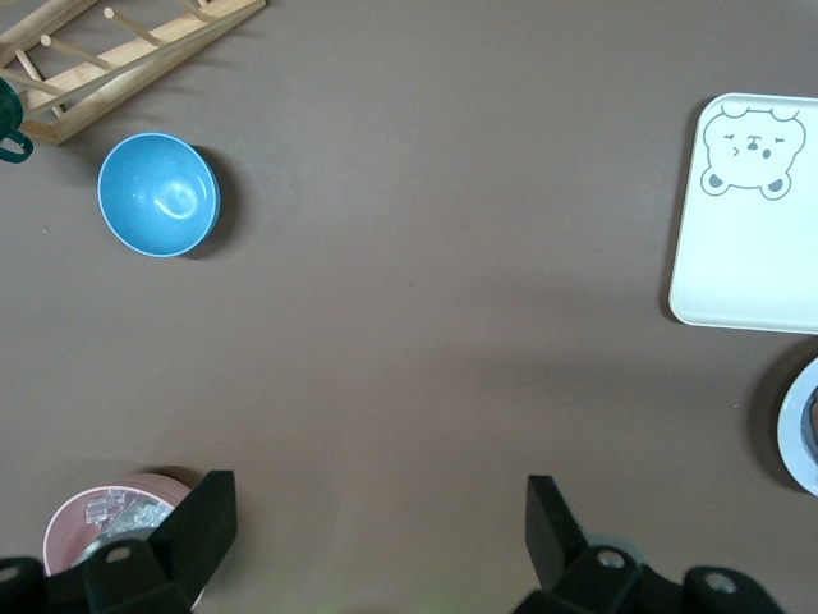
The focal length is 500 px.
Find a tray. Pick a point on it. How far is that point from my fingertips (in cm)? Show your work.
Where the fingertips would meet: pixel (381, 500), depth ≈ 16.4 cm
Tray: pixel (745, 269), depth ≈ 59.0 cm
Ahead = object depth − fingertip depth = 59.0 − 16.4 = 42.6 cm
Right of the fingertips ≈ 41.0 cm
Down from the fingertips ≈ -11.4 cm
Distance = √(ahead² + right² + down²) = √(42.6² + 41.0² + (-11.4)²) = 60.2 cm
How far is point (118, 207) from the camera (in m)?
0.56
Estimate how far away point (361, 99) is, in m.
0.57
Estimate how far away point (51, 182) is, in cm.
59.8
